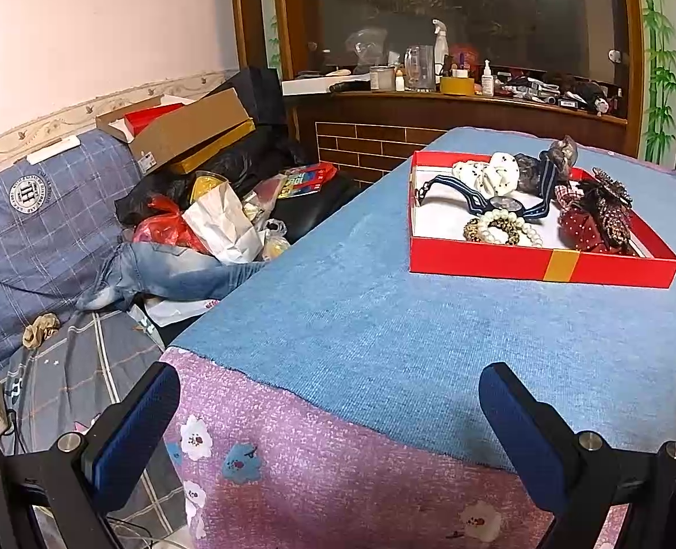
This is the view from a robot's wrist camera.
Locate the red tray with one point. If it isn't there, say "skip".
column 541, row 266
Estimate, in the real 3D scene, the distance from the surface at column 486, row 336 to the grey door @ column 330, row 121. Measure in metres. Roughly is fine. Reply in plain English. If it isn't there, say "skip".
skip
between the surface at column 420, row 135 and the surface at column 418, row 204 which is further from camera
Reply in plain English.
That would be the surface at column 420, row 135.
